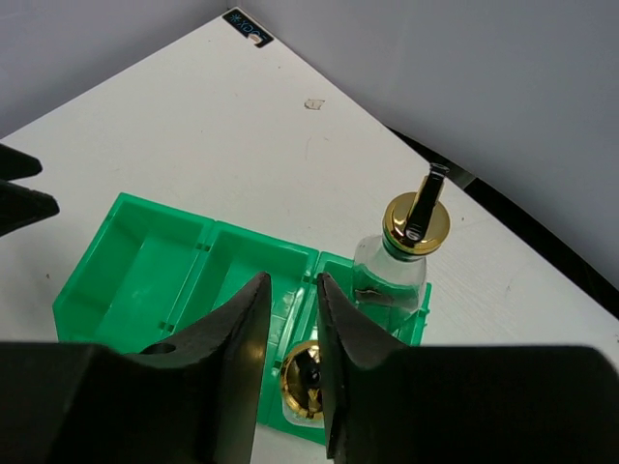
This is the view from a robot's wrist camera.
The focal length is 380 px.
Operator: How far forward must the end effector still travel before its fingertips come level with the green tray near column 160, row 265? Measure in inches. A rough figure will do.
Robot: about 8 in
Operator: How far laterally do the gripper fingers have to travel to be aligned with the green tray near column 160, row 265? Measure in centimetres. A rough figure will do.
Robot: left: 18 cm
